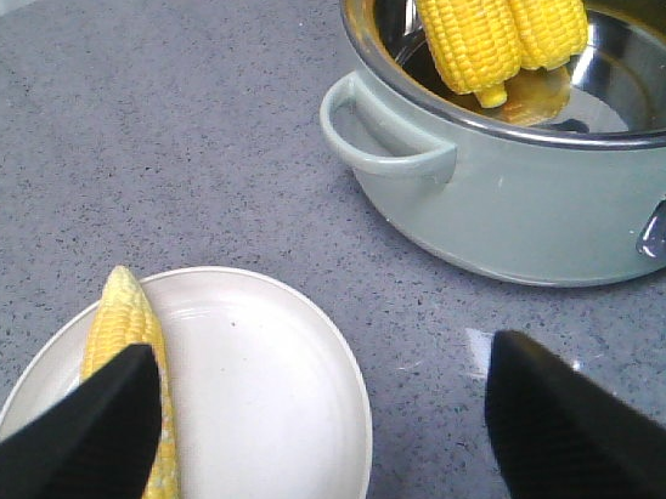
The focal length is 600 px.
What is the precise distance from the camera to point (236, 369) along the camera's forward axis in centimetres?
34.1

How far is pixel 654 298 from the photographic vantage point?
35.0cm

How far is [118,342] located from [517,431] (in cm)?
24.2

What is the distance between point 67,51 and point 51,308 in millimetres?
268

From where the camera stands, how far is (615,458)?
0.076m

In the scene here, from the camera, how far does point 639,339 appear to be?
0.338 metres

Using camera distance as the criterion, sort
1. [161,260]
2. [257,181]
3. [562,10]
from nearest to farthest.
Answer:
[562,10], [161,260], [257,181]

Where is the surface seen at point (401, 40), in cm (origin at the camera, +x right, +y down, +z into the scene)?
(4.2, -12.9, 36.5)

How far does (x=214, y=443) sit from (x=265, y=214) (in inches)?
6.13

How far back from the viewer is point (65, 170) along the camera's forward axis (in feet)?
1.478

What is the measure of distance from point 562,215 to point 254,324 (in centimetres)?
17.8

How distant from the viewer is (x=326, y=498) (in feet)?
0.971

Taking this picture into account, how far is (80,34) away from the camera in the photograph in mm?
544

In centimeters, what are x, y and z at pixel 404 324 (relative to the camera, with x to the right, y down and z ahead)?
(4.2, 4.4, 35.6)

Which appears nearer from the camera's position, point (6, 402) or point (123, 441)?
point (123, 441)

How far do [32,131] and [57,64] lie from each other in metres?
0.081

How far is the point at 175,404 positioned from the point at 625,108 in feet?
1.072

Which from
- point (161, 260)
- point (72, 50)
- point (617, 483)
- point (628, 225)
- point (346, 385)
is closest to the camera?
point (617, 483)

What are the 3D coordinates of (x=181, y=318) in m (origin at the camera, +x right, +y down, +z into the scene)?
(-0.090, 0.041, 0.358)

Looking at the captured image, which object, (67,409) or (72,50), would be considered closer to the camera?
(67,409)

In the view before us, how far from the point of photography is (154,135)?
1.518ft

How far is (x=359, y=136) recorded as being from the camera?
0.317 meters

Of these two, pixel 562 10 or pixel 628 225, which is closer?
pixel 628 225
